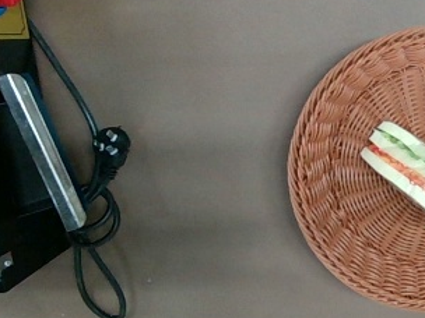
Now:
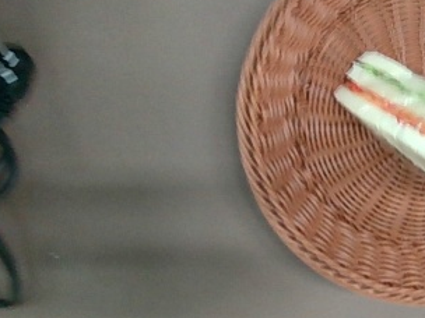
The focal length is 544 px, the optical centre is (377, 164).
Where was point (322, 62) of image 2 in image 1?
[350, 129]
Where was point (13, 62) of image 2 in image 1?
[113, 138]
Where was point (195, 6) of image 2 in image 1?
[249, 89]
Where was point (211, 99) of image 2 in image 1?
[265, 159]
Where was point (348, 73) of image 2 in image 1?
[371, 138]
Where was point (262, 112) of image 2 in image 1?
[306, 172]
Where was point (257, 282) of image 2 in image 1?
[306, 296]
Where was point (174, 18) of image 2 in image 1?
[233, 99]
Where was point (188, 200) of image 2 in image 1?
[250, 235]
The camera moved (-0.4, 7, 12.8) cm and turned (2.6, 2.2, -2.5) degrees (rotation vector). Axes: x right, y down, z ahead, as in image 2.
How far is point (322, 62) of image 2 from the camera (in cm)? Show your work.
In image 1: (350, 129)
Lens distortion: small
With the camera's turn undone = (350, 129) rotated by (-2.6, -2.2, 2.5) degrees = (330, 152)
Parallax in y = 152 − 62 = 90 px
Pixels from centre = 152 − 164 = -12 px
Depth = (focal length × move down − pixels from centre × move ahead) ÷ parallax = (544 × 7 − (-12) × 12.8) ÷ 90 = (3808 − (-153.6)) ÷ 90 = 3961.6 ÷ 90 = 44.0 cm
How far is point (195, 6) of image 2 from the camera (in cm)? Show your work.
In image 1: (249, 89)
Lens distortion: small
With the camera's turn undone = (249, 89) rotated by (-2.6, -2.2, 2.5) degrees = (230, 107)
Parallax in y = 107 − 6 = 101 px
Pixels from centre = 107 − 164 = -57 px
Depth = (focal length × move down − pixels from centre × move ahead) ÷ parallax = (544 × 7 − (-57) × 12.8) ÷ 101 = (3808 − (-729.6)) ÷ 101 = 4537.6 ÷ 101 = 44.9 cm
